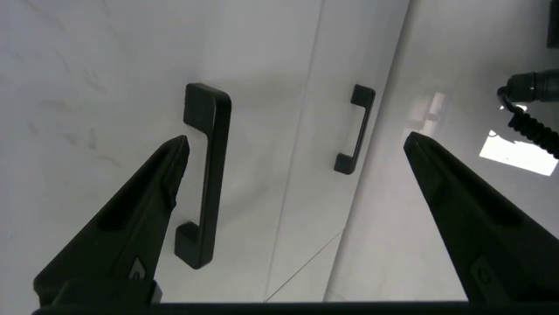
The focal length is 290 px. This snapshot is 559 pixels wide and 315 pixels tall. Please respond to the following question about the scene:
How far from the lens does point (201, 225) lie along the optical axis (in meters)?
0.152

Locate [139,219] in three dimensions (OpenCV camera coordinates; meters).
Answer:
(-0.040, 0.016, 0.082)

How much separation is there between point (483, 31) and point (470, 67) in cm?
4.5

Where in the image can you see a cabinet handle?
[209,175]

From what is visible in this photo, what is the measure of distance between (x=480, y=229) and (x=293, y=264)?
0.285 metres

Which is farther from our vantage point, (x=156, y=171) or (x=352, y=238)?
(x=352, y=238)

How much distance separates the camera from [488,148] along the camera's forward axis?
0.388m

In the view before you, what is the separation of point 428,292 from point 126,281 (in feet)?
1.716

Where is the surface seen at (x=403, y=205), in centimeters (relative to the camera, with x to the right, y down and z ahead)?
(20.3, 6.6, 46.6)

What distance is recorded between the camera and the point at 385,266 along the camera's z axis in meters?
0.501

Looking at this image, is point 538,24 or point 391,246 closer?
point 538,24

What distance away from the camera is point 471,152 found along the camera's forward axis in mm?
400

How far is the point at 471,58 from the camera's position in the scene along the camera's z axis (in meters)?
0.380

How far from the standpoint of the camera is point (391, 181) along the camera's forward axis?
470mm

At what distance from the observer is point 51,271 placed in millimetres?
67

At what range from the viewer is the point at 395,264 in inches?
19.29

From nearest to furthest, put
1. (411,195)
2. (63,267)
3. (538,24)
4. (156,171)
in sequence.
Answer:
1. (63,267)
2. (156,171)
3. (538,24)
4. (411,195)

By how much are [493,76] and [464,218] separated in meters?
0.382
